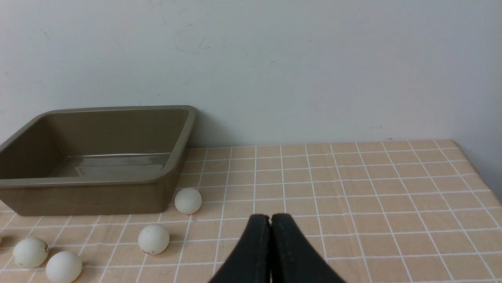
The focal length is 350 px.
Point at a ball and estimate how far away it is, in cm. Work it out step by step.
Position in the image: (189, 199)
Endpoints: (174, 201), (201, 201)
Size in the image = 201 - 174 = 27 px
True size ~ 3.9 cm
Depth = focal length * true size / size in the image = 350 * 3.9 / 27 = 50.6 cm
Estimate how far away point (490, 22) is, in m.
0.55
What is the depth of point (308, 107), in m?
0.65
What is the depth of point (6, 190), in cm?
50.9
